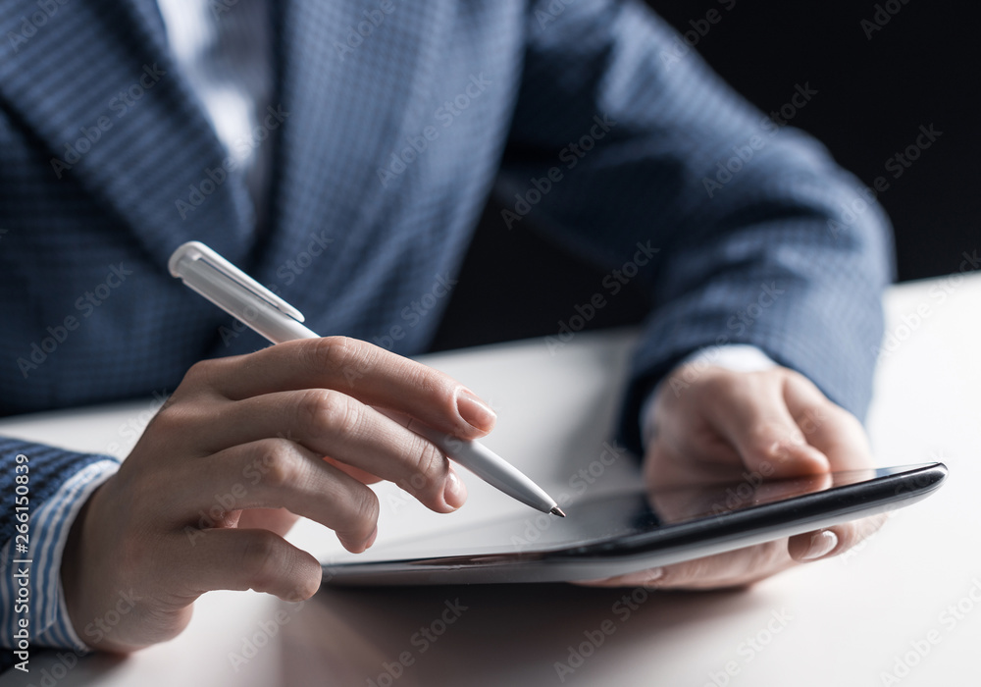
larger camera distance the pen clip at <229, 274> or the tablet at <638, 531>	pen clip
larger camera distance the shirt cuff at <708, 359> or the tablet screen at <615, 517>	shirt cuff
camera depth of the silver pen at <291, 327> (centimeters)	32.0
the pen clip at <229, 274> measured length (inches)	1.7
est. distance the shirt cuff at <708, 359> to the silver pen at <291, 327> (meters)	0.197
